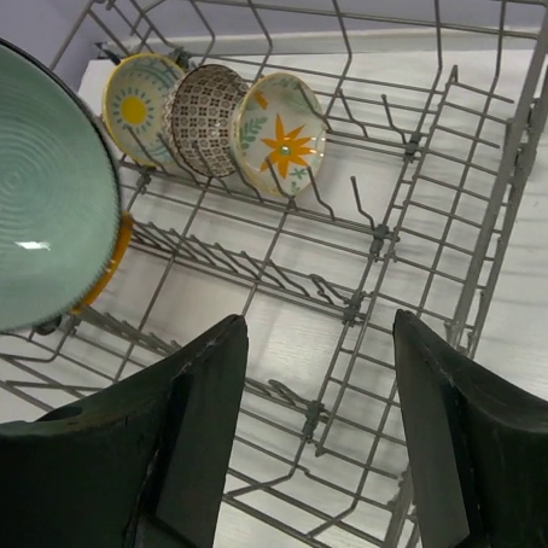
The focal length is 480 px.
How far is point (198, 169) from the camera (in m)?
0.497
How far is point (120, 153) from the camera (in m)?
0.592
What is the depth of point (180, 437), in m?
0.083
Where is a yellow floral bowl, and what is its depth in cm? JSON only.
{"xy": [135, 108], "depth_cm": 55.2}
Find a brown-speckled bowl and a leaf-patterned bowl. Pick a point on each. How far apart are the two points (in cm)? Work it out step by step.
Brown-speckled bowl: at (204, 116), depth ≈ 48.2 cm
Leaf-patterned bowl: at (284, 147), depth ≈ 52.2 cm
Gap across the image ≈ 8.0 cm
Depth gap = 52.2 − 48.2 = 4.0 cm
Total distance = √(gap across the image² + depth gap²) = √(8.0² + 4.0²) = 8.9 cm
